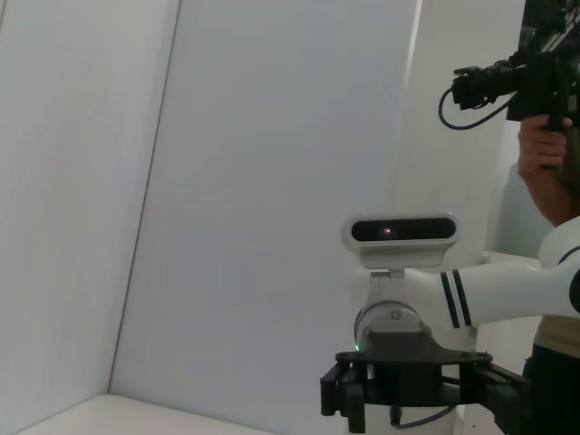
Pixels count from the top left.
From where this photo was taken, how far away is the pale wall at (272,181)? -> 881mm
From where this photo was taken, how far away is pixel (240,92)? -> 901mm
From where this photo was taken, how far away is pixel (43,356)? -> 709mm
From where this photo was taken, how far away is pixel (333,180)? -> 865mm
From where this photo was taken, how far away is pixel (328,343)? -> 847mm
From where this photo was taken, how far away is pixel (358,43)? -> 875mm
